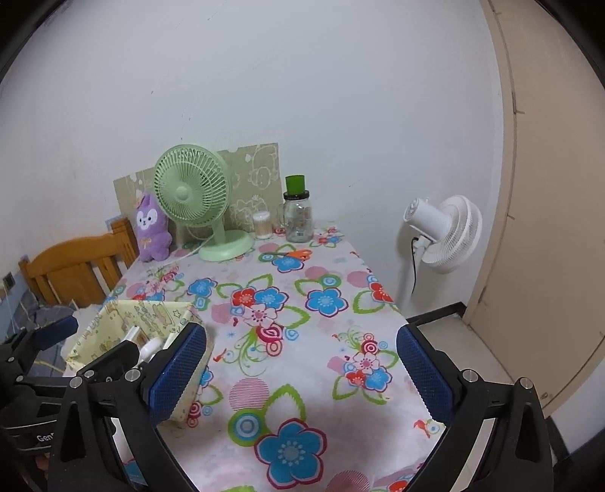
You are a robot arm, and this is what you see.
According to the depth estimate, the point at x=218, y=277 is fifty-five centimetres from the camera.
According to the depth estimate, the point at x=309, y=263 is fifty-seven centimetres from the camera.
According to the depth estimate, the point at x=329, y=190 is seventy-six centimetres from the camera.
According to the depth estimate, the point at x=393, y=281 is one hundred centimetres from the camera.
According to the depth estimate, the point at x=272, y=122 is sixty-two centimetres from the camera.
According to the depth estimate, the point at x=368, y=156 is seventy-two centimetres from the camera.
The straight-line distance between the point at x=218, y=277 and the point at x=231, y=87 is fifty-six centimetres.
